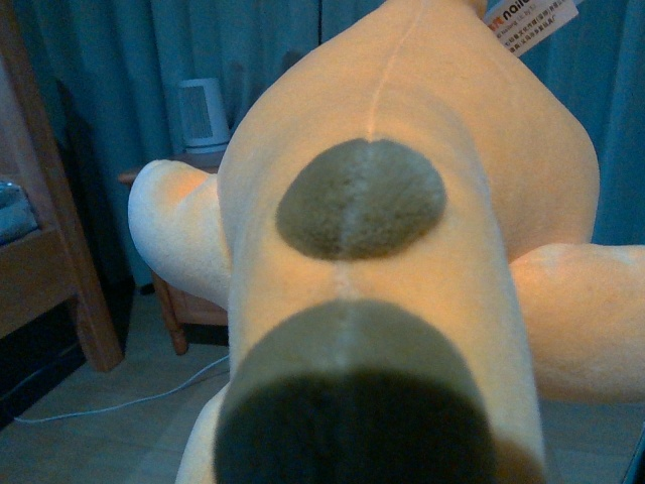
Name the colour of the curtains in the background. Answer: Teal blue
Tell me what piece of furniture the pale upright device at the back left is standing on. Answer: A small wooden table or nightstand
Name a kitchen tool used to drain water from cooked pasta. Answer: A colander
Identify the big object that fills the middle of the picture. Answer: It is a soft stuffed toy with dark patches.
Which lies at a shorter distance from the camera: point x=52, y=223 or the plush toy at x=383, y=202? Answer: The plush toy at x=383, y=202.
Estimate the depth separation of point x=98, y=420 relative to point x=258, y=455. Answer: Approx. 82.1 cm.
